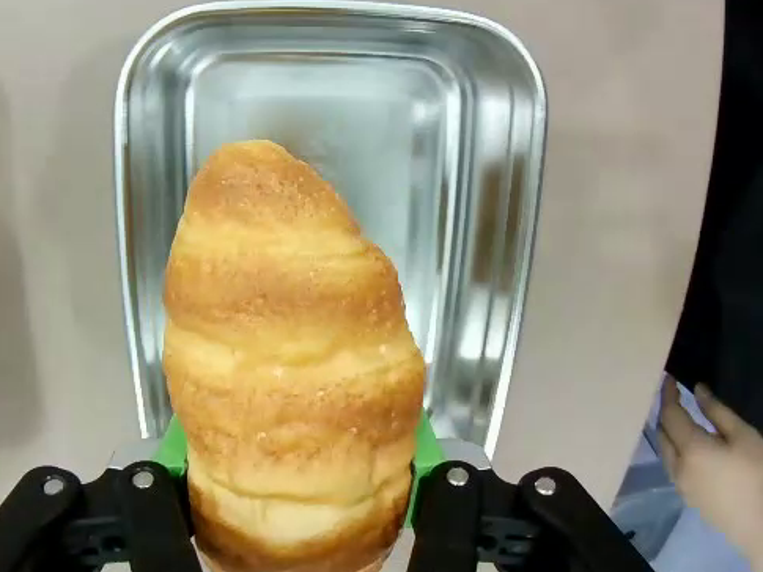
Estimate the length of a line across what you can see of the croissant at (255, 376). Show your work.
Physical size ≈ 4.8 cm
Opposite edges: (169, 393), (416, 345)
Apparent size = √((416 − 169)² + (393 − 345)²) = 252 px
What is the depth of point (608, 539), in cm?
7.9
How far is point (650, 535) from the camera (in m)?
0.910
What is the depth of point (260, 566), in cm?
9.4
